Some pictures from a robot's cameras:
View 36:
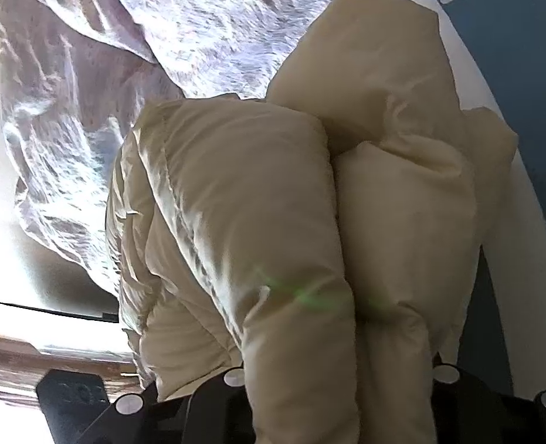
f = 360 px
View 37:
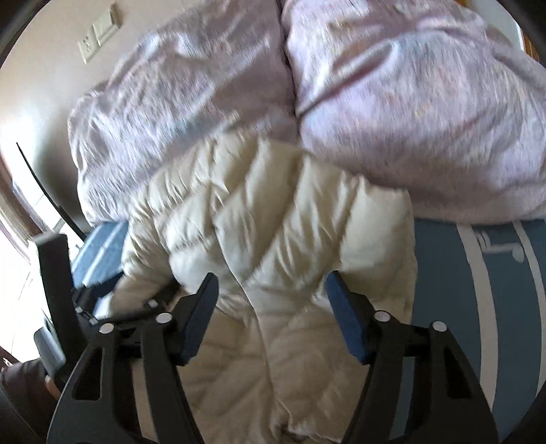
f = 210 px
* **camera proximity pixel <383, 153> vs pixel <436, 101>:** pixel <436, 101>
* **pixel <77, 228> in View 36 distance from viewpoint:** 54.2 cm
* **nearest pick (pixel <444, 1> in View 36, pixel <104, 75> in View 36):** pixel <444, 1> in View 36
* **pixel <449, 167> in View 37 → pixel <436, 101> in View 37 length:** 7.6 cm
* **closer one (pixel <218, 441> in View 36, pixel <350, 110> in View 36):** pixel <218, 441> in View 36
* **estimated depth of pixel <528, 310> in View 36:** 10.2 cm
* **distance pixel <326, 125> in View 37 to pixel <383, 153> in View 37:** 7.7 cm
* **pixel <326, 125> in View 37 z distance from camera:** 23.4 cm
